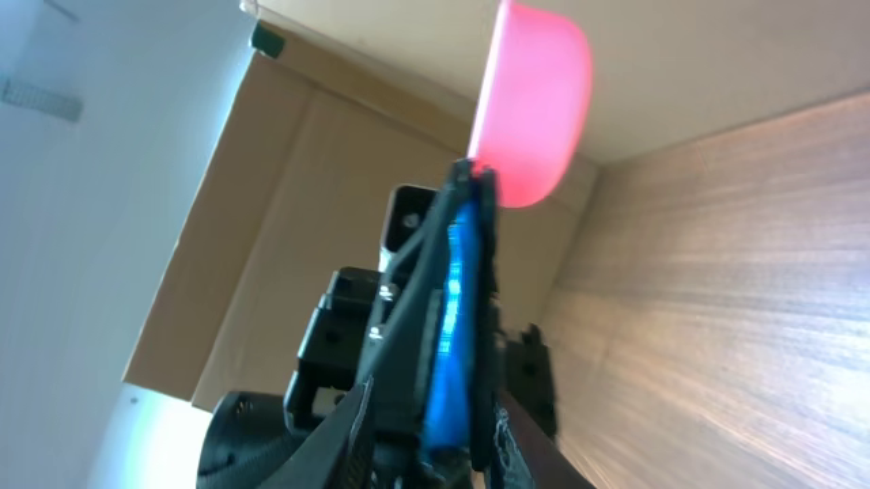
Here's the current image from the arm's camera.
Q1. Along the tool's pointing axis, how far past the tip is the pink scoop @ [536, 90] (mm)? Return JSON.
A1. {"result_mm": 72}

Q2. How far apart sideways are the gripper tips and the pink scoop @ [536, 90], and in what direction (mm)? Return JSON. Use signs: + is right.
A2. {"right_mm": 32}

